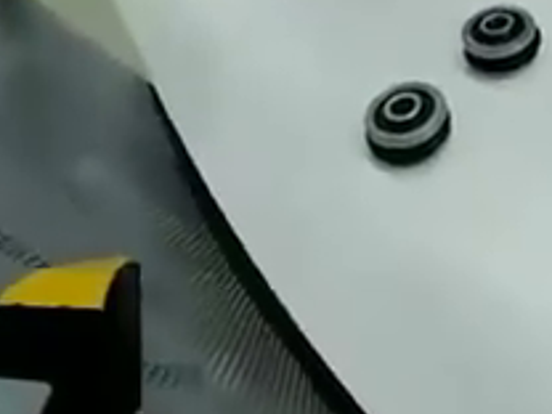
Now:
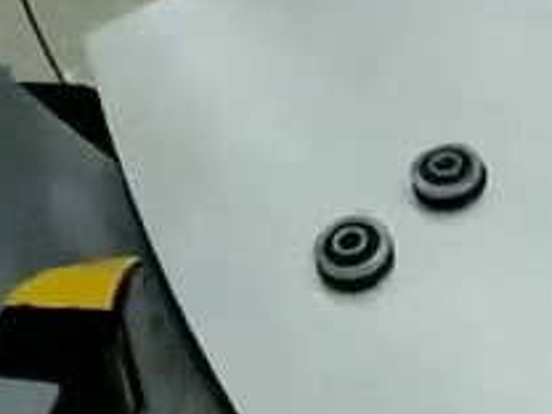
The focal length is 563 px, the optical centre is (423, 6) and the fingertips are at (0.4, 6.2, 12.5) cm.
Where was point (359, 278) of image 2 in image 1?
[413, 147]
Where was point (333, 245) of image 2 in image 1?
[384, 112]
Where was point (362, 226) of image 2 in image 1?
[415, 92]
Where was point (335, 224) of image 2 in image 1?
[385, 92]
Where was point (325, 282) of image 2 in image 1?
[376, 154]
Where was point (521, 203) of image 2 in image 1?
out of view
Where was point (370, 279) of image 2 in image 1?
[425, 148]
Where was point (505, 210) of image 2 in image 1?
out of view
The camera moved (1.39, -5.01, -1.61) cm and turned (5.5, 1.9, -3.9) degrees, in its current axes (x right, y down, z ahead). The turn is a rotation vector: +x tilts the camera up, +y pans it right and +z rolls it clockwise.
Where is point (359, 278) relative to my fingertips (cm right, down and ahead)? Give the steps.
In image 1: (413, 147)
Lens distortion: too large to triangulate
Estimated depth ≈ 26.7 cm
Right of the camera ≈ -3.3 cm
Down from the camera ≈ 14.1 cm
From the fingertips = (right, down, depth) − fingertips = (-3.3, 14.1, 26.7) − (0.4, 6.2, 12.5) = (-3.7, 7.9, 14.2) cm
Would the fingertips close on that exact spot? no
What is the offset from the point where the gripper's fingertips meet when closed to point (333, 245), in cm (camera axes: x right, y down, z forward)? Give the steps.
In image 1: (384, 112)
Lens distortion: too large to triangulate
Estimated depth ≈ 28.1 cm
Right of the camera ≈ -4.9 cm
Down from the camera ≈ 12.9 cm
From the fingertips = (right, down, depth) − fingertips = (-4.9, 12.9, 28.1) − (0.4, 6.2, 12.5) = (-5.3, 6.7, 15.6) cm
Would the fingertips close on that exact spot? no
